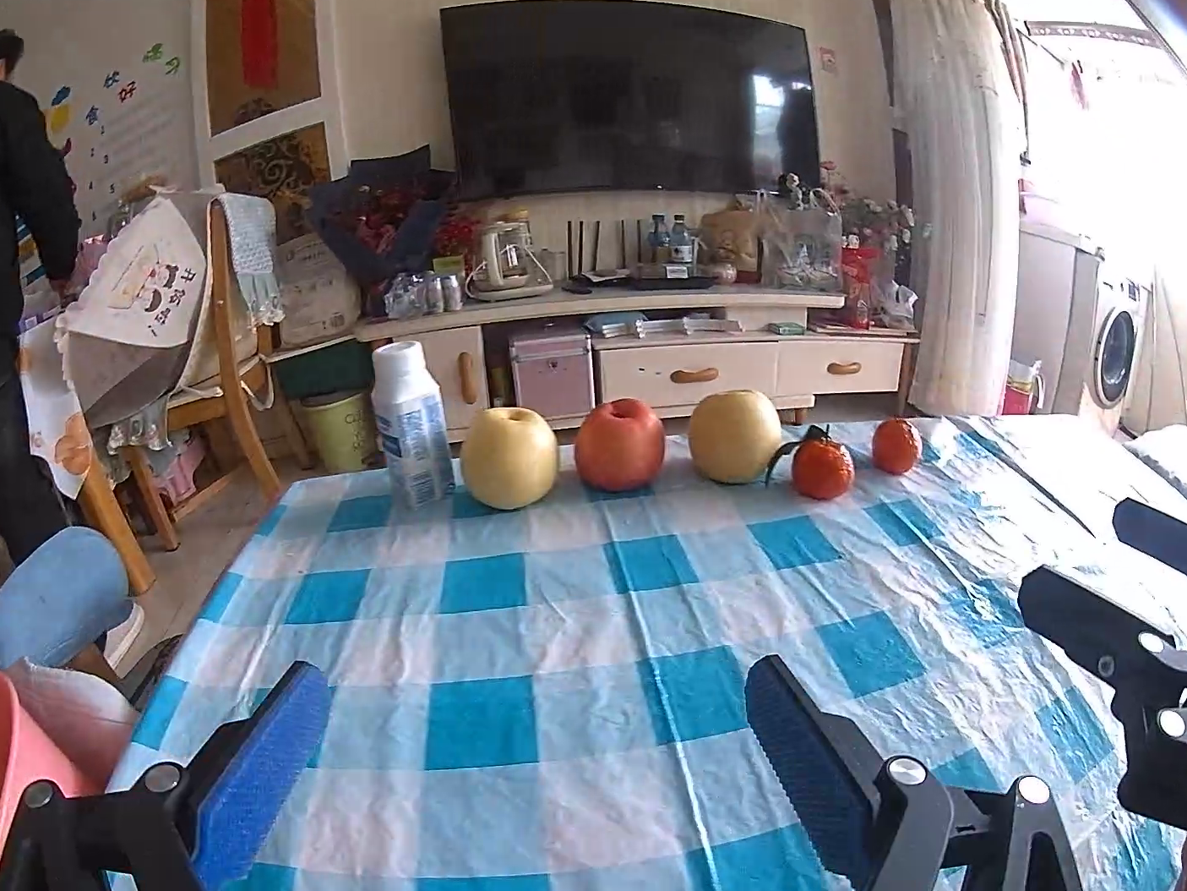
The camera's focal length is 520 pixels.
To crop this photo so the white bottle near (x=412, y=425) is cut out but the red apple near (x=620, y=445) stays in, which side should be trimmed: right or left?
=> Left
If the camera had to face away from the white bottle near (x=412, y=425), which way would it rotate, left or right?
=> Right
